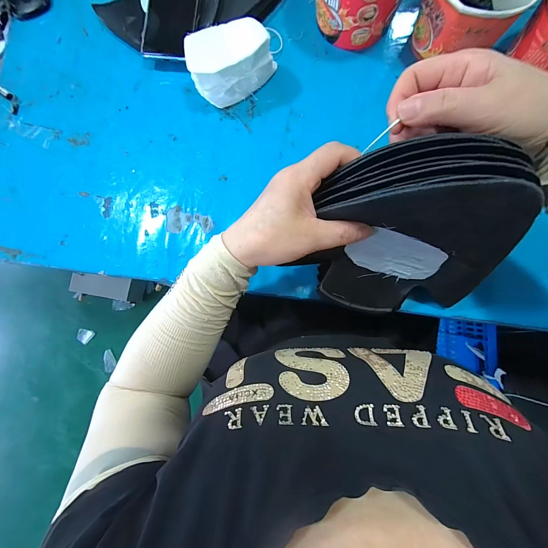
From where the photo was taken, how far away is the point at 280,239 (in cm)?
21.3

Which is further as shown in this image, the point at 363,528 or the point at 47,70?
the point at 47,70

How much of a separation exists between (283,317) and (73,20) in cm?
54.1

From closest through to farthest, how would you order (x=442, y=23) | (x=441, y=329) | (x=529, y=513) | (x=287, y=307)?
1. (x=529, y=513)
2. (x=442, y=23)
3. (x=287, y=307)
4. (x=441, y=329)

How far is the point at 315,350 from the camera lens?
0.236 m

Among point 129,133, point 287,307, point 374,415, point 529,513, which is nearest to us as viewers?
point 529,513

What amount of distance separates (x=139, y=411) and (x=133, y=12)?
51.0cm

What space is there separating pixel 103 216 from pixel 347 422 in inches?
14.99

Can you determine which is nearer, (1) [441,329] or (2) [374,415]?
(2) [374,415]

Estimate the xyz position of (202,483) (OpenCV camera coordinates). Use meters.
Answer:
(-0.042, 0.122, 0.157)

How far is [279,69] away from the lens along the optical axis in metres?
0.370

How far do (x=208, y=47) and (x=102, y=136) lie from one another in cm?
18.9

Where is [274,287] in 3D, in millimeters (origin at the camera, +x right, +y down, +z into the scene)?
(1, 17, 341)

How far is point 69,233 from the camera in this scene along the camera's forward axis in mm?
365

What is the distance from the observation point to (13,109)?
38.1 centimetres

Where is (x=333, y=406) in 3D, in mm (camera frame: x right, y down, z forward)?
(42, 94, 190)

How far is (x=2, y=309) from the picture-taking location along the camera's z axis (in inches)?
45.63

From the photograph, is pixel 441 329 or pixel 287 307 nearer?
pixel 287 307

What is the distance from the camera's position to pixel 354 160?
0.686 ft

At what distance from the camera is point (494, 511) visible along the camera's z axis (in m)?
0.132

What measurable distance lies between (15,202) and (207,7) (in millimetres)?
366

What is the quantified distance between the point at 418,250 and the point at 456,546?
0.199 metres

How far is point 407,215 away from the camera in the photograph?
0.209 m
